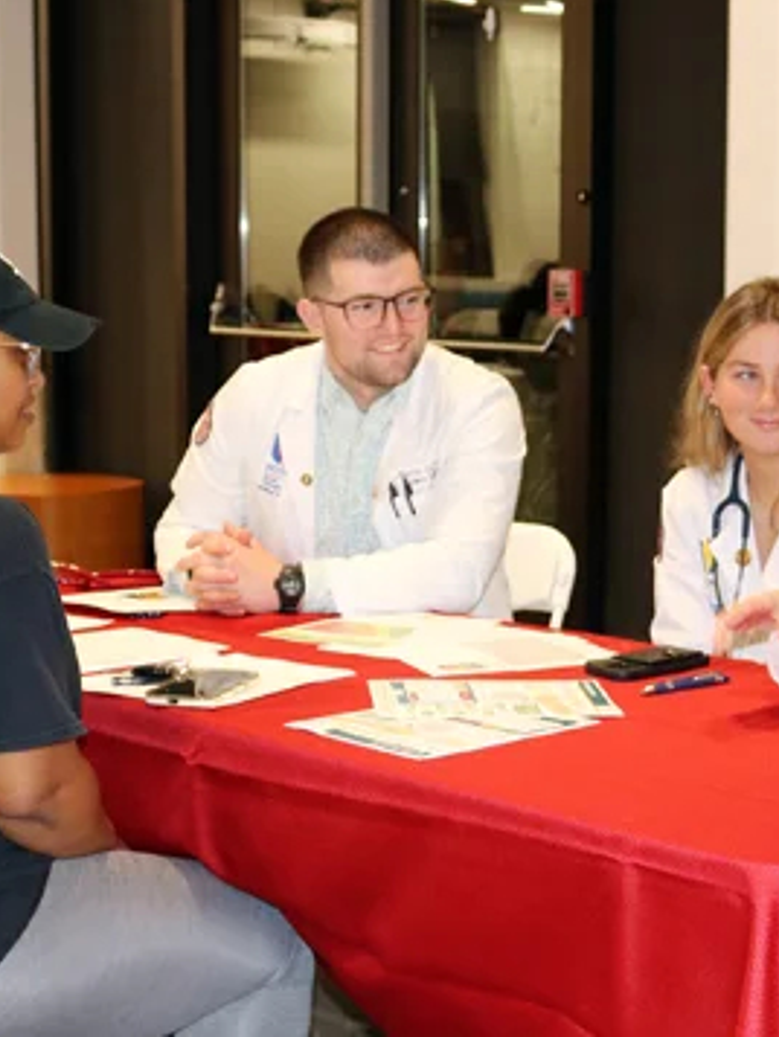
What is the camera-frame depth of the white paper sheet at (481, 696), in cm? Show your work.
Edges: (370, 698), (613, 700)
True size across the view ≈ 30.2 cm
Size in pixels = √((613 - 370)² + (700 - 698)²) = 243 px
Focal length ≈ 1920 px
Distance = focal length · true size / size in pixels = 1920 · 30.2 / 243 = 238.6 cm
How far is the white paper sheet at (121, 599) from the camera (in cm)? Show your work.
Edges: (63, 601), (193, 601)
True size across the view ≈ 21.3 cm
Size in pixels = 193 - 63 = 130 px
Distance = focal length · true size / size in pixels = 1920 · 21.3 / 130 = 314.6 cm
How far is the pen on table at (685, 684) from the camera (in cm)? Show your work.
Edges: (642, 689), (728, 675)
True size across the view ≈ 11.3 cm
Size in pixels = √((728 - 642)² + (689 - 675)²) = 87 px
Distance = focal length · true size / size in pixels = 1920 · 11.3 / 87 = 249.4 cm
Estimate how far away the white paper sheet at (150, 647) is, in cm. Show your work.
Edges: (79, 664), (227, 648)
True size across the view ≈ 21.5 cm
Size in pixels = √((227 - 79)² + (664 - 648)²) = 149 px
Distance = focal length · true size / size in pixels = 1920 · 21.5 / 149 = 277.0 cm
